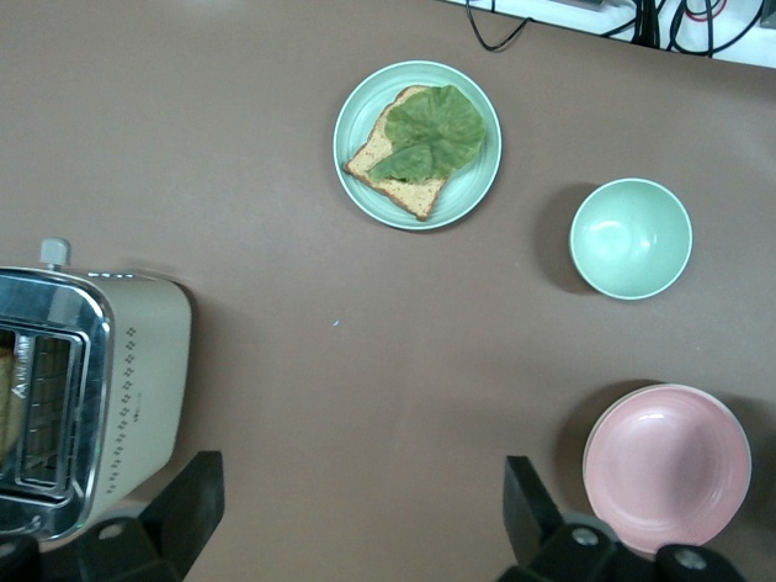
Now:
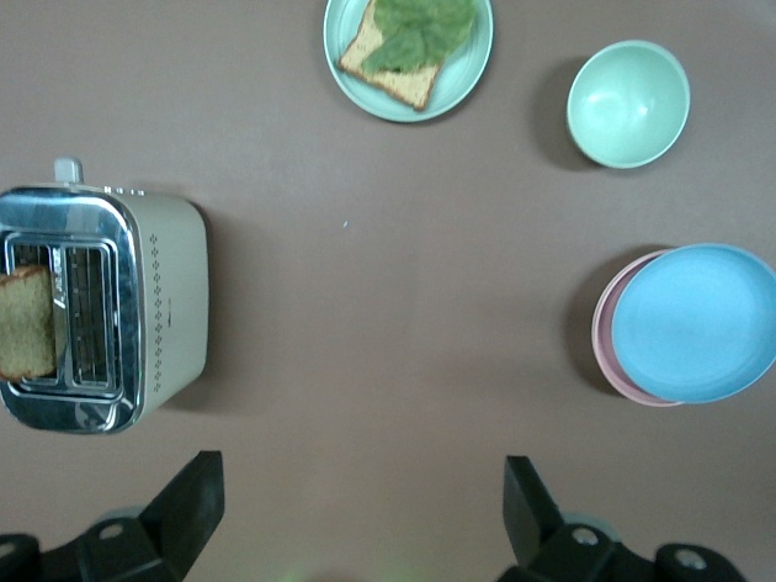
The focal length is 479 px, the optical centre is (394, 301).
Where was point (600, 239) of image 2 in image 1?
[596, 365]
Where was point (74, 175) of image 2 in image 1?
[60, 257]
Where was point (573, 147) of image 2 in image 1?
[574, 270]
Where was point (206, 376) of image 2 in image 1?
[171, 467]
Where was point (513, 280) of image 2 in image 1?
[503, 398]
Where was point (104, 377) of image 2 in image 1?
[53, 477]
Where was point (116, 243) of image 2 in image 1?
[89, 337]
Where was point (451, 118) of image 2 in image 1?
[454, 230]
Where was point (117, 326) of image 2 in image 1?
[77, 423]
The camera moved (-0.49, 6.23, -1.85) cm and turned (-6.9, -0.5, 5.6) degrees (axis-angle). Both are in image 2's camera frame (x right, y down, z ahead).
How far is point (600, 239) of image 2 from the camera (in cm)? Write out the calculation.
In image 1: (596, 365)
Lens distortion: small
Without the rotation = (596, 365) rotated by (6.9, 0.5, -5.6) degrees = (602, 287)
Shift in y = 287 - 239 = 48 px
Pixels from centre = 287 - 301 = -14 px
Depth = (focal length * move down - pixels from centre * move ahead) / shift = (479 * 6.23 - (-14) * (-1.85)) / 48 = (2984.17 - 25.9) / 48 = 2958.27 / 48 = 61.6 cm
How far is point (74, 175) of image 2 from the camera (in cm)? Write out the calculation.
In image 1: (60, 257)
Lens distortion: small
Without the rotation = (60, 257) rotated by (6.9, 0.5, -5.6) degrees = (56, 232)
Shift in y = 232 - 175 = 57 px
Pixels from centre = 232 - 301 = -69 px
Depth = (focal length * move down - pixels from centre * move ahead) / shift = (479 * 6.23 - (-69) * (-1.85)) / 57 = (2984.17 - 127.65) / 57 = 2856.52 / 57 = 50.1 cm
